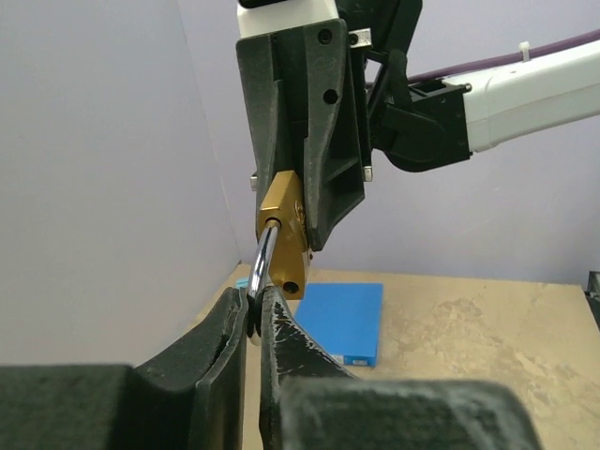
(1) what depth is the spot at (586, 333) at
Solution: Approximately 64.7 centimeters.
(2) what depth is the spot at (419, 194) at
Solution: Approximately 79.5 centimeters.
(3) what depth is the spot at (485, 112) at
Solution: Approximately 31.1 centimeters.
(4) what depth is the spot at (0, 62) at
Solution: Approximately 46.3 centimeters.
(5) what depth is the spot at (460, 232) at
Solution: Approximately 80.3 centimeters.
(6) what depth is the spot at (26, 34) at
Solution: Approximately 49.2 centimeters.
